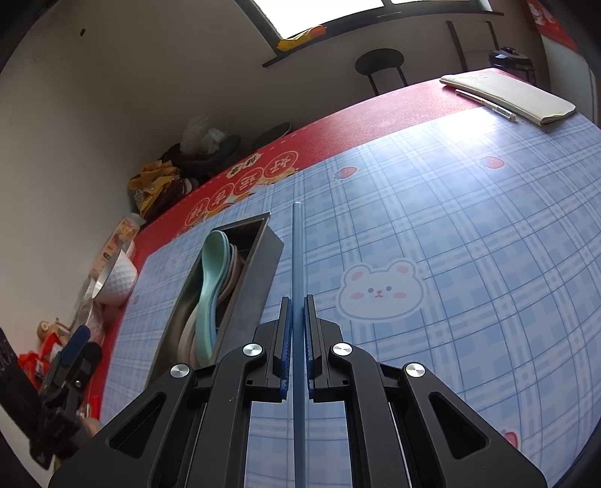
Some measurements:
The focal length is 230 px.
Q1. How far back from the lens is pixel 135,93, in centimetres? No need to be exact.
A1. 87 cm

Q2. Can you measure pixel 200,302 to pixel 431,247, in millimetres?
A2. 210 mm

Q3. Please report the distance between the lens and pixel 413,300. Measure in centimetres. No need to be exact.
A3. 14 cm

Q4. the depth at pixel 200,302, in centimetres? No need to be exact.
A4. 21 cm

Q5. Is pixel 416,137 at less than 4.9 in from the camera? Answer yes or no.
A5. No

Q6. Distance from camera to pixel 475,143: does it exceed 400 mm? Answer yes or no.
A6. No

